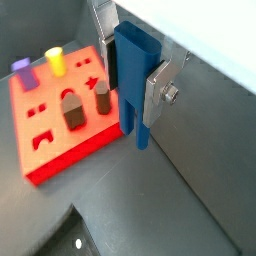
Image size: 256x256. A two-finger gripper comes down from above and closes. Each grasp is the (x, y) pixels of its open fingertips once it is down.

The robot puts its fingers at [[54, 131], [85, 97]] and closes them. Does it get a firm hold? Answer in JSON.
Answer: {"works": true}

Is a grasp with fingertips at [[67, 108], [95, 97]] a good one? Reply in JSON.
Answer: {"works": false, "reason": "finger_hits_object"}

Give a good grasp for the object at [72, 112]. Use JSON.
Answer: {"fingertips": [[59, 120], [87, 107]]}

